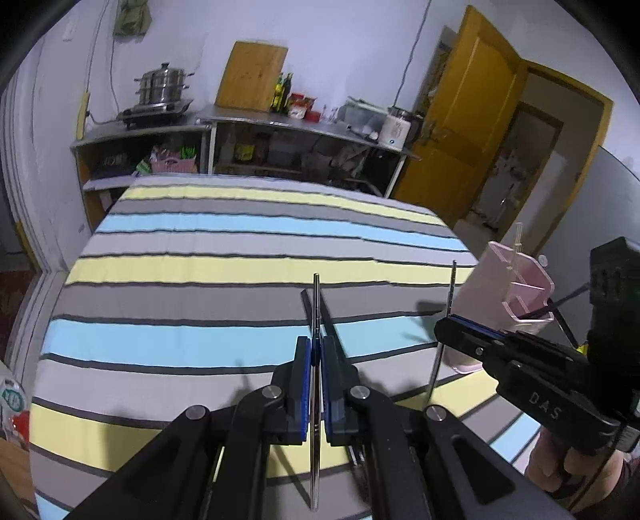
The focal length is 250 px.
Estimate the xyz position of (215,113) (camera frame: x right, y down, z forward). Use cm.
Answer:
(-48.8, -80.2, 91.3)

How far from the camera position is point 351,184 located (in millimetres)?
1483

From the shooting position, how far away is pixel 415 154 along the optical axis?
4.256 feet

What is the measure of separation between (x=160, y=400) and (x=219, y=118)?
3.573 ft

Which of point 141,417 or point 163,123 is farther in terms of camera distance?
point 163,123

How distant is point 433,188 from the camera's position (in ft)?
5.075

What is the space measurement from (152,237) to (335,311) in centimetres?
27.2

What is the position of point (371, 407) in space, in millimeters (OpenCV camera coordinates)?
(18, 41, 71)

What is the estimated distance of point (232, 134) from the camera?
115.0 centimetres

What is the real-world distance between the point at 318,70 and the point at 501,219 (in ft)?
11.236

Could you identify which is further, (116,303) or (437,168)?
(437,168)

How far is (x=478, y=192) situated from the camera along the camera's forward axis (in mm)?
2778

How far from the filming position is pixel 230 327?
9.26 inches

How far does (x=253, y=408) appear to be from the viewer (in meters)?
0.071

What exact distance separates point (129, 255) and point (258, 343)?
0.701 ft

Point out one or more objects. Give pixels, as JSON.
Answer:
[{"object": "metal chopstick", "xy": [315, 315]}]

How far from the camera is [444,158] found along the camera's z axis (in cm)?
136.8
